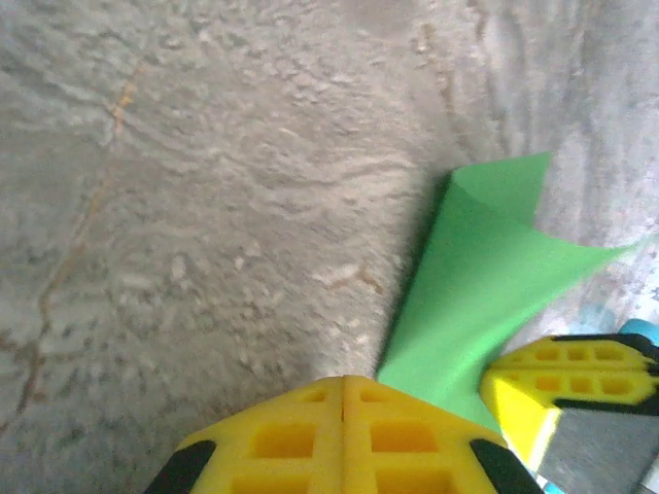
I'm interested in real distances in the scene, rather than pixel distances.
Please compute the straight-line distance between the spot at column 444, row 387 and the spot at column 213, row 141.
0.132 metres
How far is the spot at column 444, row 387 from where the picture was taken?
0.155 metres
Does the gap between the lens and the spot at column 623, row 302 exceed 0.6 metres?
no
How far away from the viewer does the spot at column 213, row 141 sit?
0.061 metres
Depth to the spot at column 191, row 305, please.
0.067 metres
